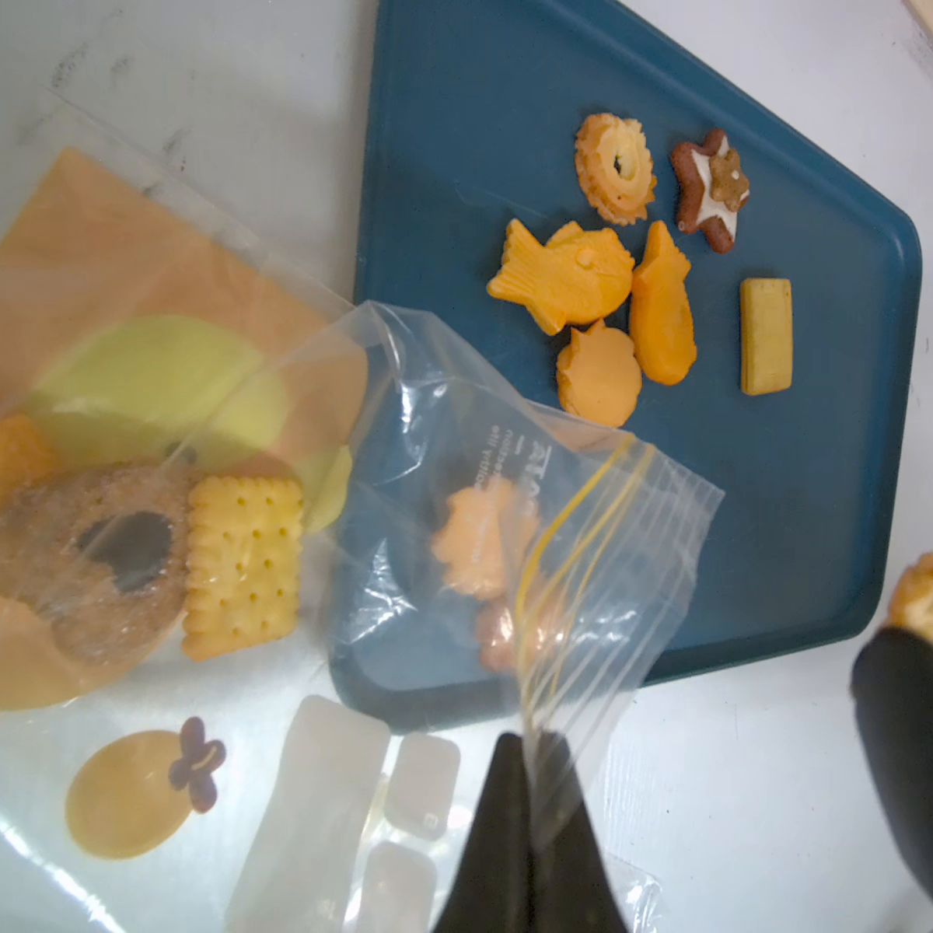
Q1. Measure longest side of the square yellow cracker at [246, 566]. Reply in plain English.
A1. around 5.0 cm

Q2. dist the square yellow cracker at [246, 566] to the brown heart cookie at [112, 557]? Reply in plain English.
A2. Roughly 3.2 cm.

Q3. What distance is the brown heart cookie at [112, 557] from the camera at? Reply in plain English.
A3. The depth is 13.8 cm.

